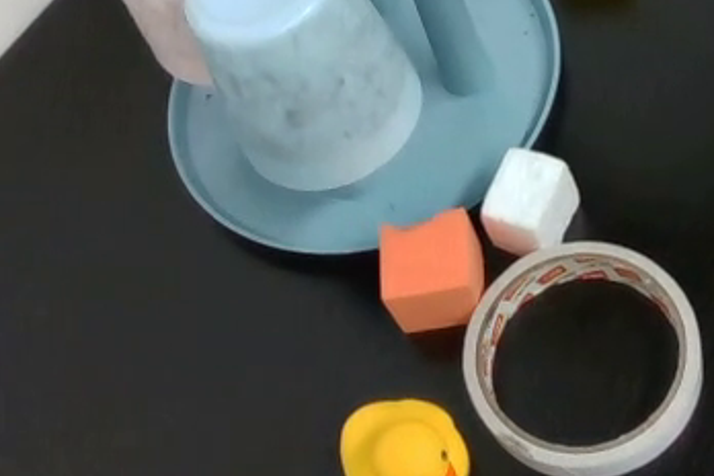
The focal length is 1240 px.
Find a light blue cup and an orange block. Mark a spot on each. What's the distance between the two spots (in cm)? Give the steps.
Light blue cup: pixel (319, 87), depth ≈ 45.1 cm
Orange block: pixel (431, 265), depth ≈ 50.3 cm
Offset in the image plane ≈ 7.9 cm
Depth offset = 50.3 - 45.1 = 5.2 cm
Total distance = √(offset in the image plane² + depth offset²) = √(7.9² + 5.2²) = 9.5 cm
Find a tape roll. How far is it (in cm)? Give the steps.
Position in the image: (546, 269)
Edge pixels: (464, 362), (700, 362)
Size in the image = 700 - 464 = 236 px
Real size ≈ 9.2 cm
Distance = focal length × real size / size in the image = 1240 × 9.2 / 236 = 48.3 cm
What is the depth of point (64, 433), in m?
0.522
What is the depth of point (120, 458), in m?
0.511
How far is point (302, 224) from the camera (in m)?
0.553
